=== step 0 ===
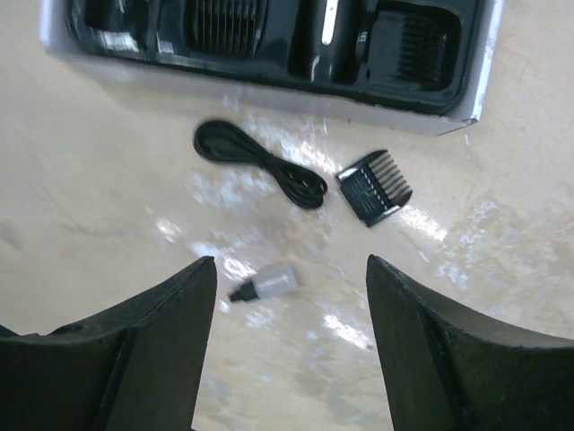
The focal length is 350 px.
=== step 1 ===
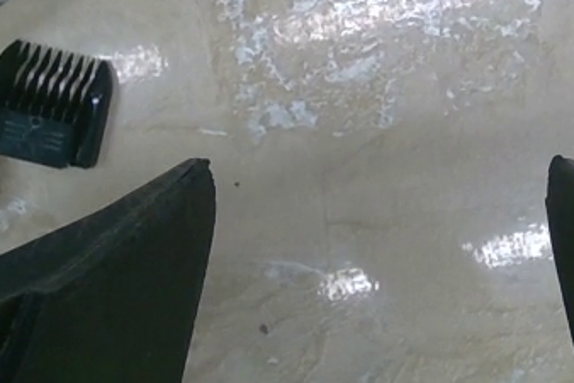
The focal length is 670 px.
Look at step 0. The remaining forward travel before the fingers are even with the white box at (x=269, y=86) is 12.3 centimeters.
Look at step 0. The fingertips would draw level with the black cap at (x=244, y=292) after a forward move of 5.5 centimeters.
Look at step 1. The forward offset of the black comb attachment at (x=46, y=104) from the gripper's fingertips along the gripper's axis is 9.1 centimeters.
